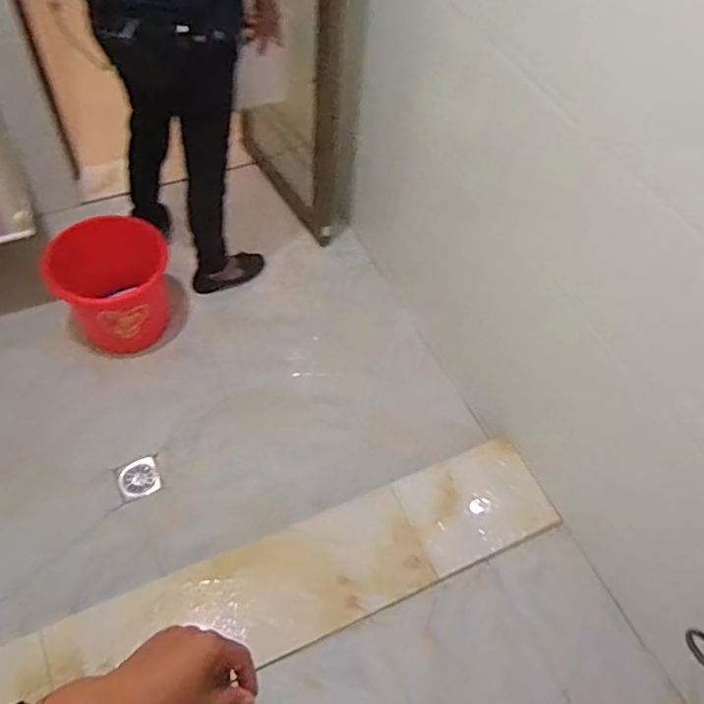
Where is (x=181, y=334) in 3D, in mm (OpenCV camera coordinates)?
(-502, -51, 1841)

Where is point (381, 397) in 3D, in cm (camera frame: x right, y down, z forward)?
(8.2, 12.9, 176.0)

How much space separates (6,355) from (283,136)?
1067 millimetres

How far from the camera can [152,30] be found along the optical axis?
1.237 metres

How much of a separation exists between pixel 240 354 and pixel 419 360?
0.527m

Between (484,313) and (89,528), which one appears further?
(484,313)

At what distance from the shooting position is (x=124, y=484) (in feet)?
5.178

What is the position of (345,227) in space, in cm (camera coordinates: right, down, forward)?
(-2.1, -39.9, 201.0)

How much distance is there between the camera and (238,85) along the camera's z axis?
5.148 ft

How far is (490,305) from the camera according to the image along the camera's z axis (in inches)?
69.47

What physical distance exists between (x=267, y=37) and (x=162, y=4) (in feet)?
1.200

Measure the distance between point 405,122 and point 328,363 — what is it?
0.728m

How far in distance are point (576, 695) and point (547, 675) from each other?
6.4cm

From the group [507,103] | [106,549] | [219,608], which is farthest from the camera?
[507,103]

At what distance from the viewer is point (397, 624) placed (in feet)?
4.395

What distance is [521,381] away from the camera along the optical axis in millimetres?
1678

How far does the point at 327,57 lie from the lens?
5.299 ft

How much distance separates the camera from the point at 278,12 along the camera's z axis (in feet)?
4.825

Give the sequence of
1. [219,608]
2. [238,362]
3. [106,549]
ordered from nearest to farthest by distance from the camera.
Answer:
[219,608]
[106,549]
[238,362]

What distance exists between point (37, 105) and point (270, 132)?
67.8 cm

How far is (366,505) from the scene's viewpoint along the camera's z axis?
1.549 metres

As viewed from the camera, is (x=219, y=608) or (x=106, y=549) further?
(x=106, y=549)

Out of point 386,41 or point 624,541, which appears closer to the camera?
point 624,541
